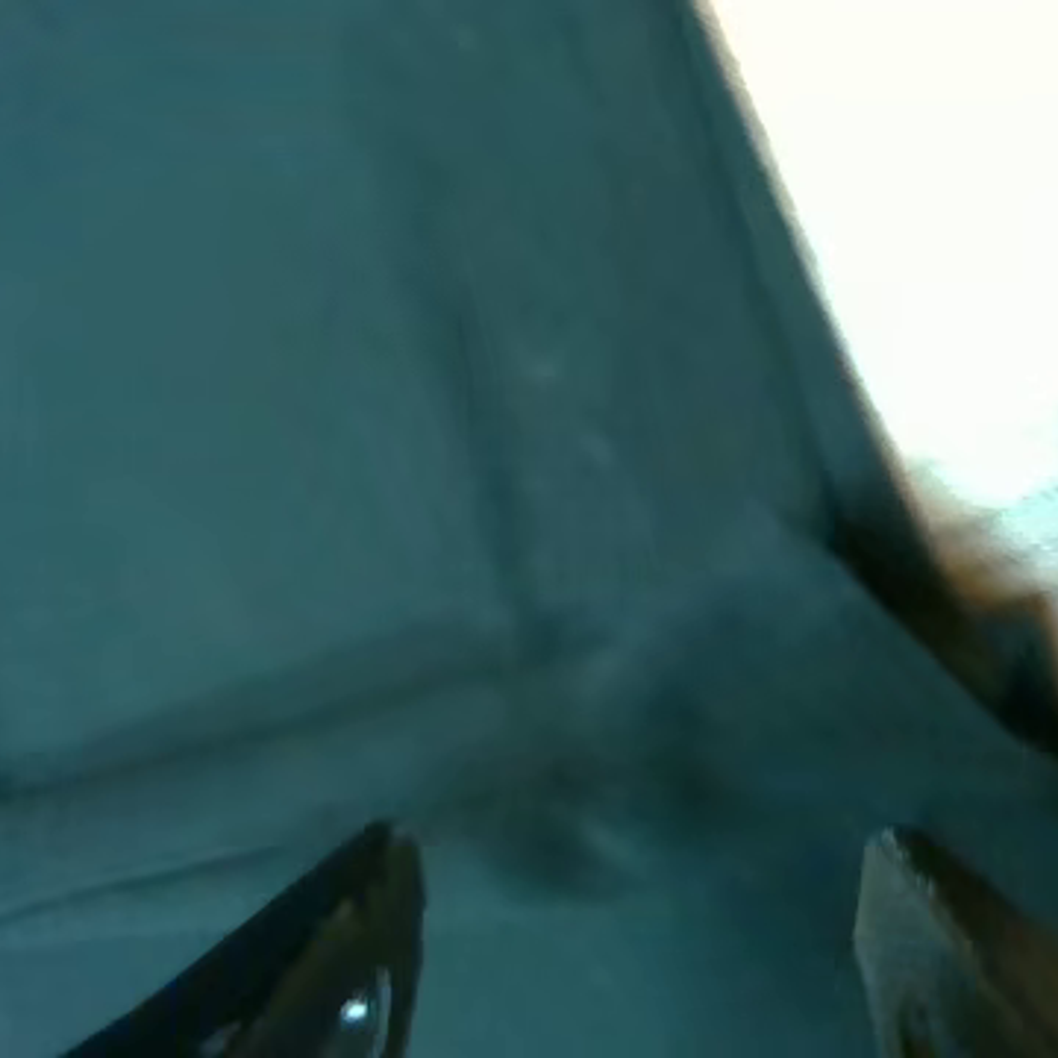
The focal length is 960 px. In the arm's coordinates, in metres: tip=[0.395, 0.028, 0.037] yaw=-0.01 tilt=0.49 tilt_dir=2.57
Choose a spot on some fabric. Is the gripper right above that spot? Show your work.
Fabric: at (298, 471)
Going straight down, the gripper lands at: (761, 734)
Error right in the image ≈ -0.085 m
Error up in the image ≈ 0.031 m
Image right, in the arm's axes = (cos(yaw), sin(yaw)) = (cos(-0.01), sin(-0.01)) = (1.000, -0.010)
Image up, in the arm's axes = (-sin(yaw), cos(yaw)) = (0.010, 1.000)
Move = error right × image right + error up × image up = -0.085 × (1.000, -0.010) + 0.031 × (0.010, 1.000) = (-0.085, 0.032) m
Goal = tip + move = (0.395, 0.028) + (-0.085, 0.032) = (0.310, 0.060) m
Distance to move = √((-0.085)² + 0.032²) = 0.091 m
Lined up (within 0.02 m)? 0.091 ≥ 0.02, so no
